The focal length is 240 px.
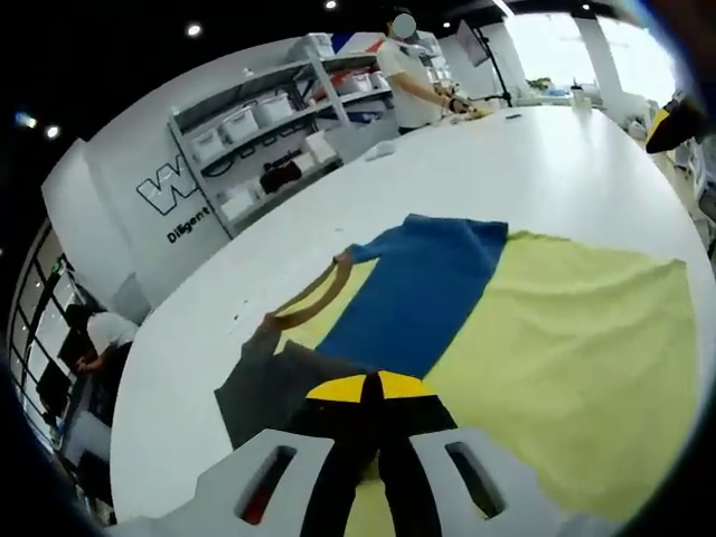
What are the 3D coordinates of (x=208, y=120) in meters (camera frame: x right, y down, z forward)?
(-1.600, -1.535, 1.705)

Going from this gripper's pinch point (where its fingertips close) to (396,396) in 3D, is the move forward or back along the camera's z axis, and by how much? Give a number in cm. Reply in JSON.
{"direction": "back", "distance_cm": 4.3}

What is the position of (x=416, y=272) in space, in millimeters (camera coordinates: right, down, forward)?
(53, 4, 233)

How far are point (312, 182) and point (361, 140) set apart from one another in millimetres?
1169

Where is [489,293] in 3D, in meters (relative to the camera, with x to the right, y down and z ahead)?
(0.104, 0.021, 0.176)

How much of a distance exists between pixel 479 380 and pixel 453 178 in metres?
0.384

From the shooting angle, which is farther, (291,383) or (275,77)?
(275,77)

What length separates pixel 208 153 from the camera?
4.759ft

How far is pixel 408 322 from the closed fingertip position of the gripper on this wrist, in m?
0.075

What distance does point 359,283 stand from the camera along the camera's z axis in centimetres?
25.7

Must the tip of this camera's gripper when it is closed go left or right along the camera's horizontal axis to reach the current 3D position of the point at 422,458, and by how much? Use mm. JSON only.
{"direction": "right", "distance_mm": 19}

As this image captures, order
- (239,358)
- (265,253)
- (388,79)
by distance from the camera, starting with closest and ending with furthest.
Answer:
(239,358)
(265,253)
(388,79)

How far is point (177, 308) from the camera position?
0.507 metres

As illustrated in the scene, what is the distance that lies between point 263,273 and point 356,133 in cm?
121.7

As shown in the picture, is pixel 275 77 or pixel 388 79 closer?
pixel 388 79

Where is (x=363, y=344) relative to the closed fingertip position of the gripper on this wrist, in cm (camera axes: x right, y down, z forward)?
(0.2, 1.2, 6.5)

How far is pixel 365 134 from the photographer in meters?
1.283

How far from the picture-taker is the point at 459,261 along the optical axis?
218mm

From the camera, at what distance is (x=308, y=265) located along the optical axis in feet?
1.167

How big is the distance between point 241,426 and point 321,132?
7.949 ft

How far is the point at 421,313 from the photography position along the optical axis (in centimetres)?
19.0

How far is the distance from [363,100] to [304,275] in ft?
10.971

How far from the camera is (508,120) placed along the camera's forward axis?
0.753 m

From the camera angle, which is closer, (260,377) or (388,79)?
(260,377)

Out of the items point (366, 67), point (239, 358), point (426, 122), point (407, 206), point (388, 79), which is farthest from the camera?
point (366, 67)

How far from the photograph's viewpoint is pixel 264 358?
216mm

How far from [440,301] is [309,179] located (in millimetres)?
2394
